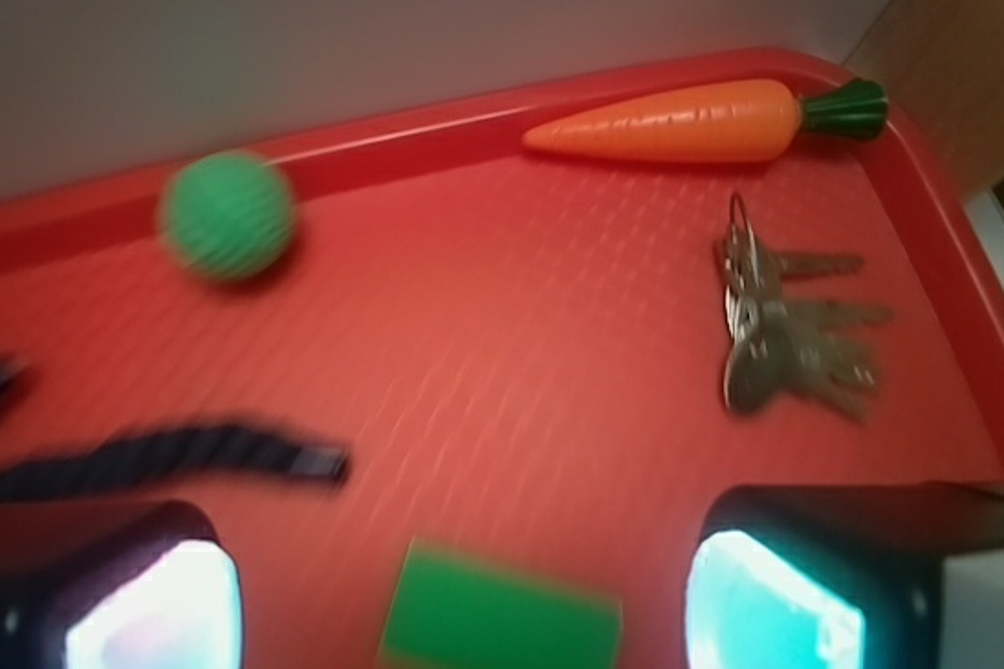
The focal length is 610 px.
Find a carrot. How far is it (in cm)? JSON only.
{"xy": [695, 121], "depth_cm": 20.2}
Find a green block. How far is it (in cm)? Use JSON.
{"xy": [499, 636], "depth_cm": 16.4}
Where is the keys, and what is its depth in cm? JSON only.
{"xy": [786, 327], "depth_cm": 19.4}
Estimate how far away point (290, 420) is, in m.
0.19
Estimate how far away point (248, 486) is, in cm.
18.6
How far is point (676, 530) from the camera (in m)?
0.18
